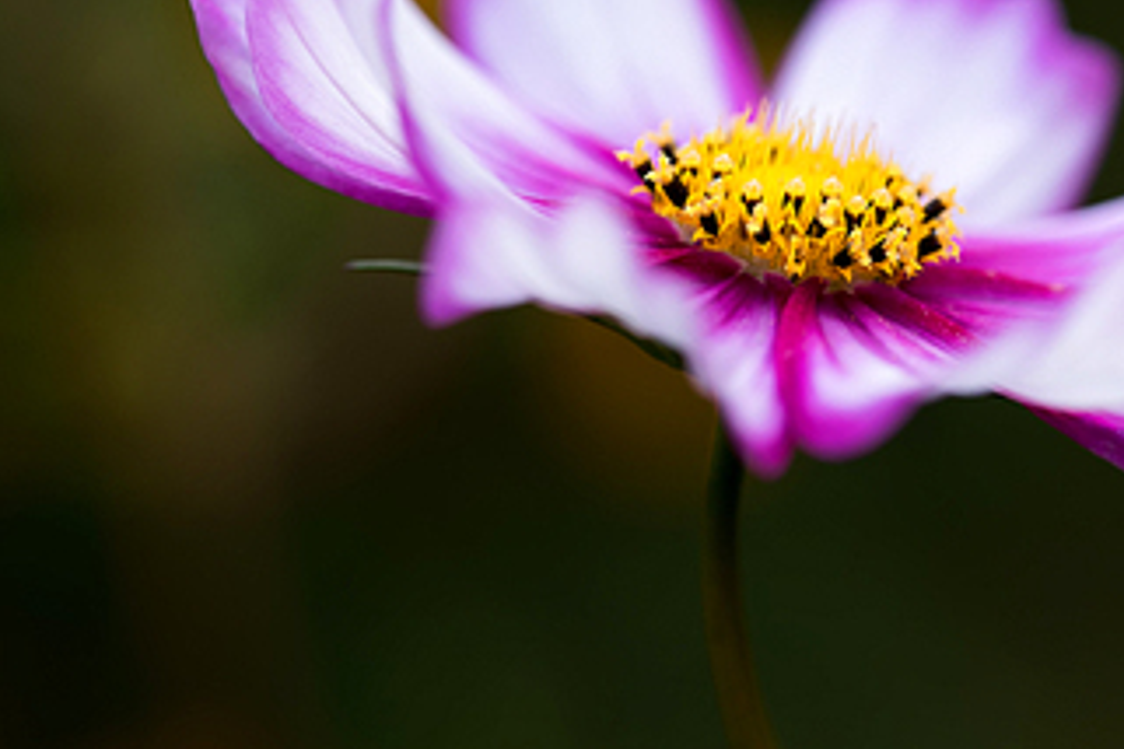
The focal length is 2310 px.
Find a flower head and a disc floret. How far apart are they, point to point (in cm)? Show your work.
Flower head: pixel (845, 183), depth ≈ 12.5 cm
Disc floret: pixel (796, 201), depth ≈ 12.2 cm
Difference across the image ≈ 0.3 cm
Depth difference = 12.5 - 12.2 = 0.3 cm
Distance = √(difference across the image² + depth difference²) = √(0.3² + 0.3²) = 0.4 cm
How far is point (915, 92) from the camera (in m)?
0.150
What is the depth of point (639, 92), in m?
0.142
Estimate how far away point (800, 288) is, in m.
0.117
